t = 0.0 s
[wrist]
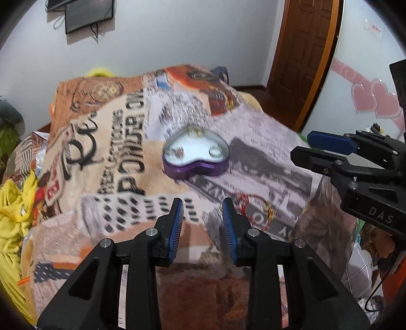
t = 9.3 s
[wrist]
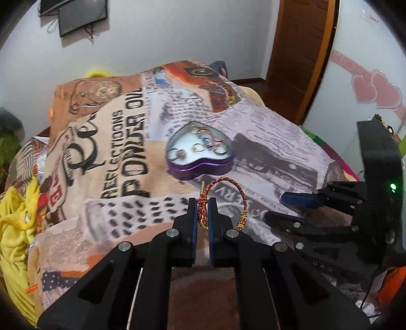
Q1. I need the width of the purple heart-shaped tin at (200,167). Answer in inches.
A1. 3.9 inches.

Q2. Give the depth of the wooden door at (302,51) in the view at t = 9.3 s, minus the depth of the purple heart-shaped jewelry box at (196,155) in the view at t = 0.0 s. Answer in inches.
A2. 36.6 inches.

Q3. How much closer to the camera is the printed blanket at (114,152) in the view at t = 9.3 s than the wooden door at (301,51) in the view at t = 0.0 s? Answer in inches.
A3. 37.5 inches.

